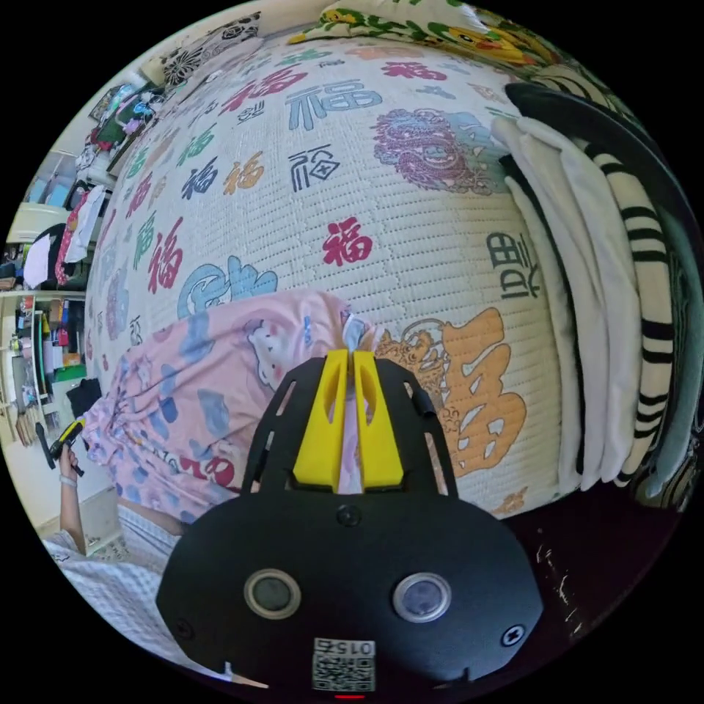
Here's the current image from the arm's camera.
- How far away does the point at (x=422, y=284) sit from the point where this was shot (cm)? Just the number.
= 16.2
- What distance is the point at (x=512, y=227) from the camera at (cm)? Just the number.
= 14.1
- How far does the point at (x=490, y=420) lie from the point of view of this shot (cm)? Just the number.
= 16.2
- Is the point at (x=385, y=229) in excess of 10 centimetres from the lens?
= Yes
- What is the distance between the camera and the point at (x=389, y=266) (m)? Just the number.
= 0.165
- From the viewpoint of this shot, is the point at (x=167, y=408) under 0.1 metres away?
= No
